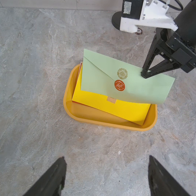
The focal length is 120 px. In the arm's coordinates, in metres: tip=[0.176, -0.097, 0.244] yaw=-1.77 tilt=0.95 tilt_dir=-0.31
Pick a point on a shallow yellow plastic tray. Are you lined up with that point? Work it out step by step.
Shallow yellow plastic tray: pixel (108, 123)
Going straight down, the gripper lands at: (93, 159)
Gap right in the image ≈ 0.033 m
Gap up in the image ≈ 0.076 m
Image right, in the arm's axes = (cos(yaw), sin(yaw)) = (cos(-1.77), sin(-1.77)) = (-0.198, -0.980)
Image up, in the arm's axes = (-sin(yaw), cos(yaw)) = (0.980, -0.198)
Move = gap right · image right + gap up · image up = 0.033 · (-0.198, -0.980) + 0.076 · (0.980, -0.198) = (0.068, -0.047) m
New position = tip + move = (0.176, -0.097) + (0.068, -0.047) = (0.244, -0.144) m
Length of the move = √(0.068² + (-0.047)²) = 0.083 m
Lined up (within 0.02 m)? 0.083 ≥ 0.02, so no
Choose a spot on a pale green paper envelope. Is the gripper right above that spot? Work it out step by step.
Pale green paper envelope: pixel (136, 90)
Going straight down, the gripper lands at: (93, 159)
Gap right in the image ≈ 0.092 m
Gap up in the image ≈ 0.139 m
Image right, in the arm's axes = (cos(yaw), sin(yaw)) = (cos(-1.77), sin(-1.77)) = (-0.198, -0.980)
Image up, in the arm's axes = (-sin(yaw), cos(yaw)) = (0.980, -0.198)
Move = gap right · image right + gap up · image up = 0.092 · (-0.198, -0.980) + 0.139 · (0.980, -0.198) = (0.118, -0.118) m
New position = tip + move = (0.176, -0.097) + (0.118, -0.118) = (0.294, -0.215) m
Length of the move = √(0.118² + (-0.118)²) = 0.167 m
Lined up (within 0.02 m)? 0.167 ≥ 0.02, so no
